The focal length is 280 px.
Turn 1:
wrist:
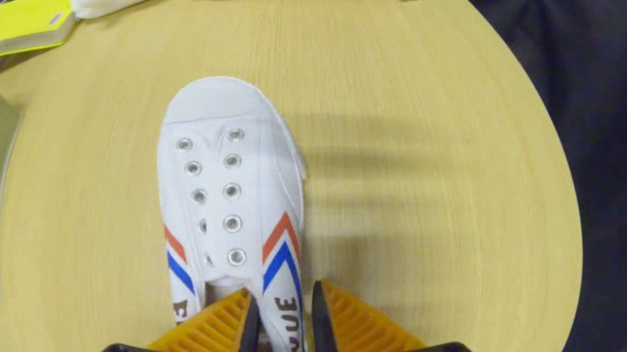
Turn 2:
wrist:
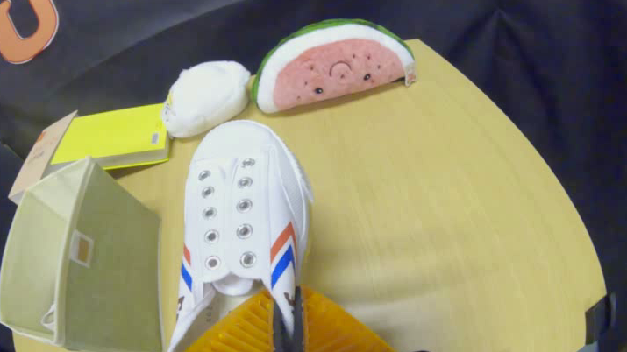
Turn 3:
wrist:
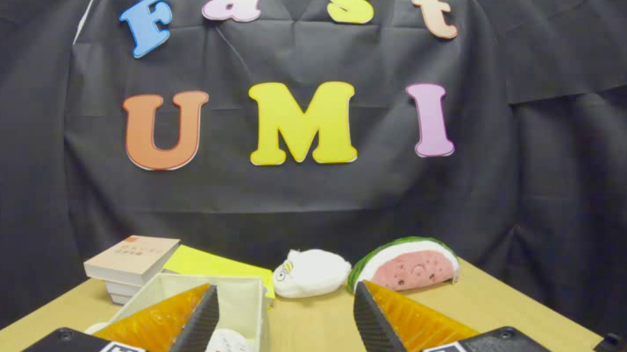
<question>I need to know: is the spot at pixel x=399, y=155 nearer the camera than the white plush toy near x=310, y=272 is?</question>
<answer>no</answer>
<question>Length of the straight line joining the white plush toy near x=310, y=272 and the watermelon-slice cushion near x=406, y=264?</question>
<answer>23 centimetres</answer>
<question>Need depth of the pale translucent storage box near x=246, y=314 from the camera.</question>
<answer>42 centimetres</answer>
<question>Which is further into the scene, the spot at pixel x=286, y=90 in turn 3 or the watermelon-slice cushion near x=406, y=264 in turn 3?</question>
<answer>the spot at pixel x=286, y=90 in turn 3</answer>
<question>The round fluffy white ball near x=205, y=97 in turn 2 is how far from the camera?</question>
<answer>45 centimetres</answer>
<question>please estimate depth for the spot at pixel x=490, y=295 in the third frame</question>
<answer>50 centimetres</answer>
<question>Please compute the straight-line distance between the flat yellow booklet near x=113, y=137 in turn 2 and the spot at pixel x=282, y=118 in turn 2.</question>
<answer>35 centimetres</answer>
